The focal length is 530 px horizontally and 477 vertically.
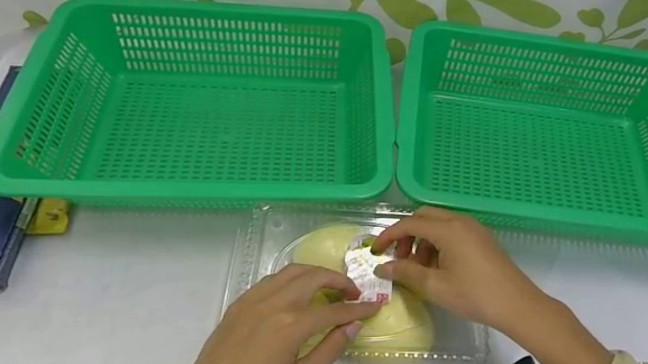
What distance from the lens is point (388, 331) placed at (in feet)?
1.437

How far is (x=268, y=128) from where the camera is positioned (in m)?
0.624

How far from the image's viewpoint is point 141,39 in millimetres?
640

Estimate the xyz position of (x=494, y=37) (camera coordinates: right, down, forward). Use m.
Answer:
(0.201, -0.190, 0.592)

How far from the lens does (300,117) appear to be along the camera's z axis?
634 mm

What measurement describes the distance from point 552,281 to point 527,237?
0.056 meters

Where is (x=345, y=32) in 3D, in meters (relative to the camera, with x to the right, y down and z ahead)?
(0.024, -0.191, 0.594)

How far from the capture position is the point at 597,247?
1.822 feet

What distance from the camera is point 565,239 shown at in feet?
1.829

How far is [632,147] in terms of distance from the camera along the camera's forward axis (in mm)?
625

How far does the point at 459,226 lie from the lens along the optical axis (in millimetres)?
388

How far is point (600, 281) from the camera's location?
21.45 inches

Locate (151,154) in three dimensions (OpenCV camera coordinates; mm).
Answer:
(-186, -34, 604)

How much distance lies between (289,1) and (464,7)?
0.202 m
